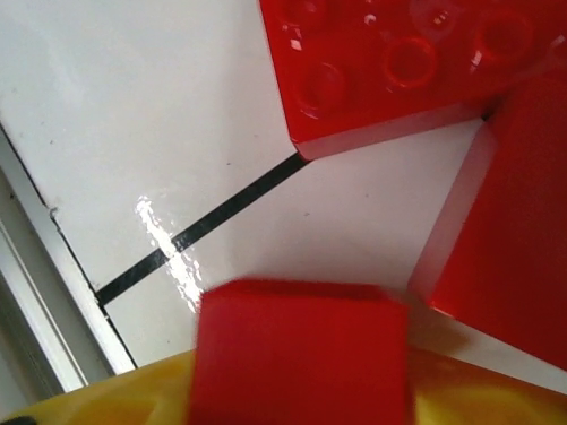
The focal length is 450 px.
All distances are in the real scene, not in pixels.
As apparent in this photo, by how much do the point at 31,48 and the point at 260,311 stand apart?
0.321ft

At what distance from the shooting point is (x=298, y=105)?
8.4 centimetres

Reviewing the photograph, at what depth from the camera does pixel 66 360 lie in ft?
0.35

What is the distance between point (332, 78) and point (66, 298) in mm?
81

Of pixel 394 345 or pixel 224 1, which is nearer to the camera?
pixel 394 345

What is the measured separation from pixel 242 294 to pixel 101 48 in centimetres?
8.0

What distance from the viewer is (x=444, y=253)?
0.08m

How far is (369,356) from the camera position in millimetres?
66

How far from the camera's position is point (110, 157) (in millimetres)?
110

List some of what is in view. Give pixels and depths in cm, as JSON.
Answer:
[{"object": "red brick", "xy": [295, 376], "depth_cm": 6.7}]

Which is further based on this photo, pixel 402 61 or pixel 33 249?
pixel 33 249

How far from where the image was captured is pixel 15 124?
0.375ft

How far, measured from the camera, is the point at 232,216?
104 mm

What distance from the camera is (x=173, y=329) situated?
104mm

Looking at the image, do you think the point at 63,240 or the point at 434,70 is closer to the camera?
the point at 434,70

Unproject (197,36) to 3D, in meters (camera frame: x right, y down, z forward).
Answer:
(-0.021, -0.043, 0.109)

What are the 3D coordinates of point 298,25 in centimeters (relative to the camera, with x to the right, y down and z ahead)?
(0.3, -3.6, 8.4)

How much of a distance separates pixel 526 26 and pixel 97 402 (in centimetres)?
9.5
